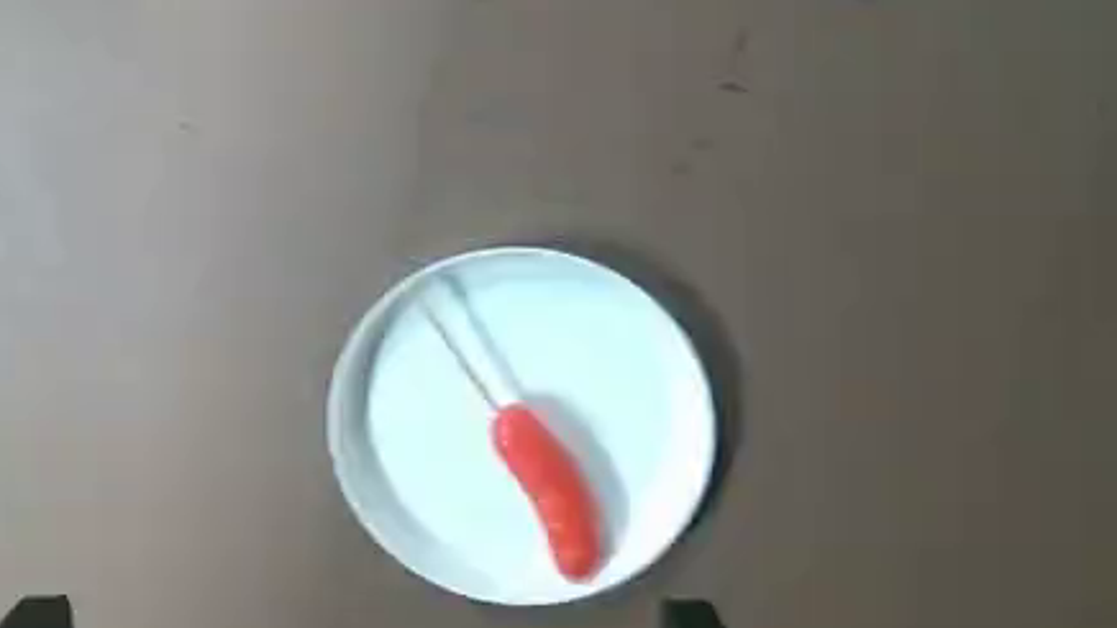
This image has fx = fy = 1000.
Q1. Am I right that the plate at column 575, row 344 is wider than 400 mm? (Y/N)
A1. N.

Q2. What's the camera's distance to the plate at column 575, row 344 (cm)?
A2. 47.6 cm or so.

